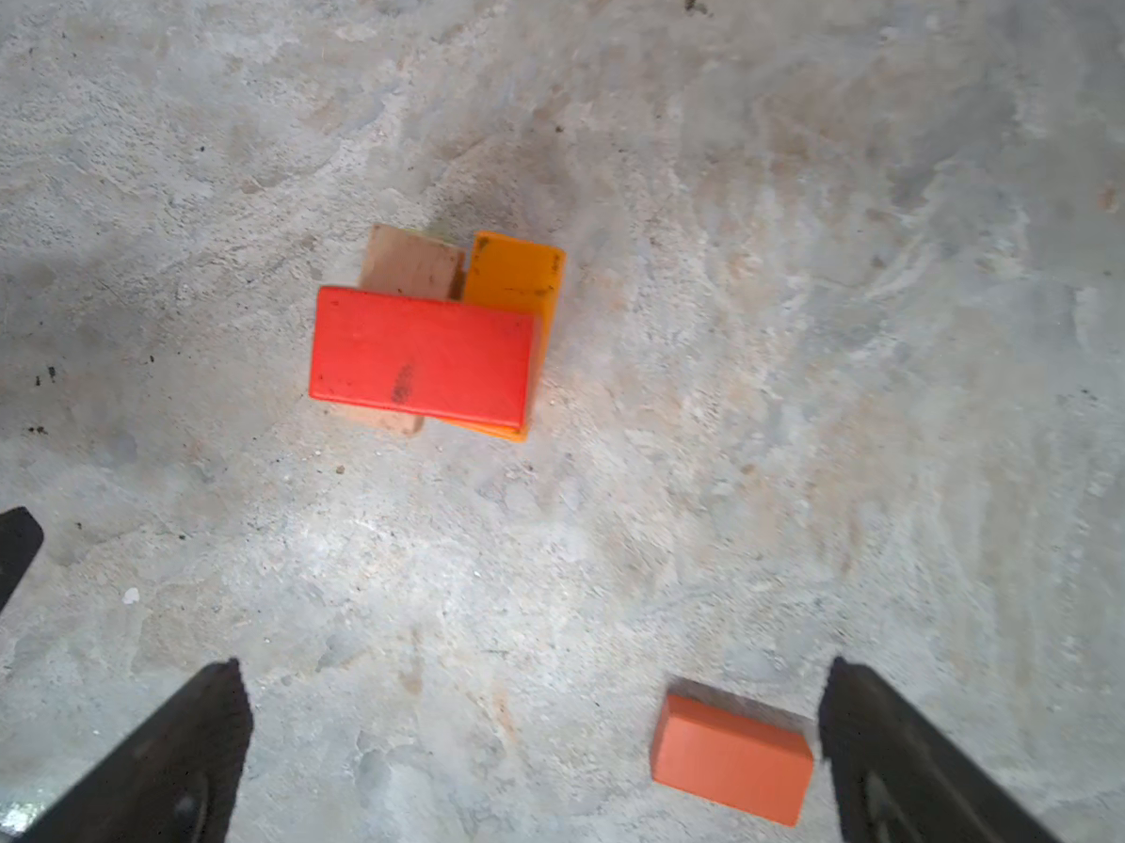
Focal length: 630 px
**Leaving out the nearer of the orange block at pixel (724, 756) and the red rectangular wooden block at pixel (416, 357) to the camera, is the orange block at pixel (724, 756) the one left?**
Yes

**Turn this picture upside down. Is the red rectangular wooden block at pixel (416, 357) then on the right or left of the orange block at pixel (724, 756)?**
Right

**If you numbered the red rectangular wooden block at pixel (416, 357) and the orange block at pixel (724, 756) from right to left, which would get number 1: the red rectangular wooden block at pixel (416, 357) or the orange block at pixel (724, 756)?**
The orange block

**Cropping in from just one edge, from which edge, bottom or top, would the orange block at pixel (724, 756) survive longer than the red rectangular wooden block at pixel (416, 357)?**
Top

